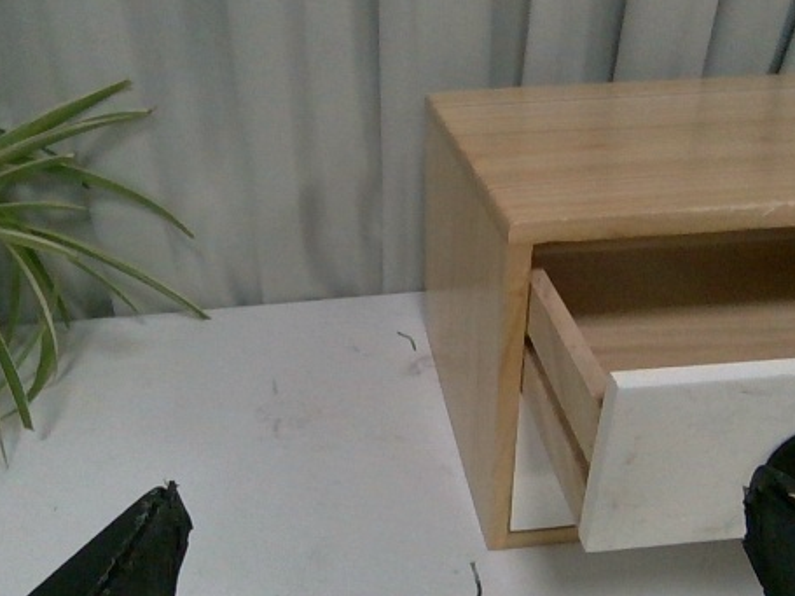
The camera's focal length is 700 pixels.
Prompt: Give me the side offset to the drawer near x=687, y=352, measured from the fingertips.
a) left: 0.139 meters
b) right: 0.139 meters
Response: b

Prompt: How much more forward travel do the fingers need to be level with the drawer?
a) 0.362 meters
b) 0.207 meters
c) 0.633 meters
d) 1.107 meters
Response: b

